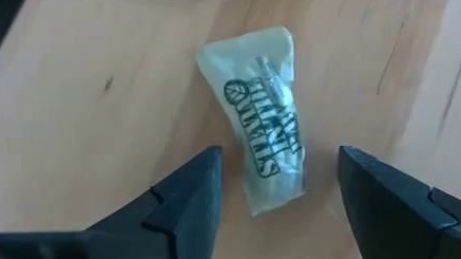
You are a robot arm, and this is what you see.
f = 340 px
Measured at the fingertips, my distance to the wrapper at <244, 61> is 3.5 cm.
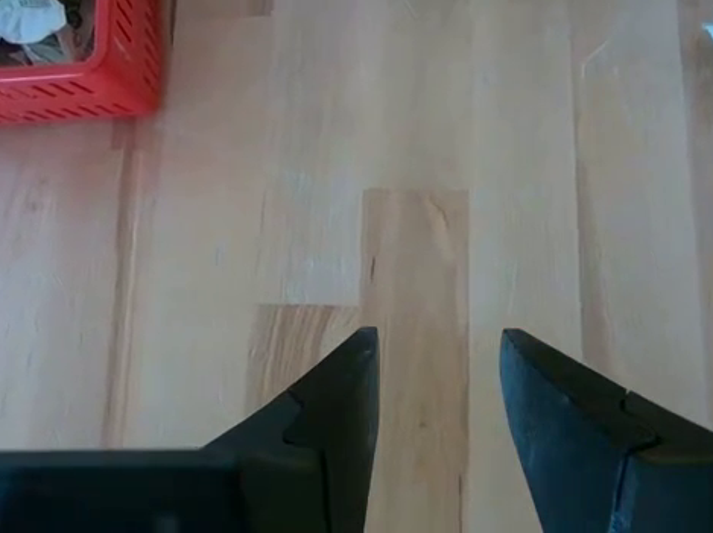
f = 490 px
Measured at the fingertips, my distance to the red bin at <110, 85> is 15.1 cm.
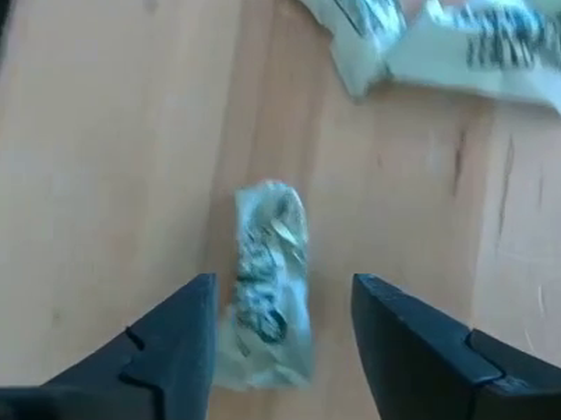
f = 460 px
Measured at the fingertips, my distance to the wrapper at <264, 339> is 1.3 cm.
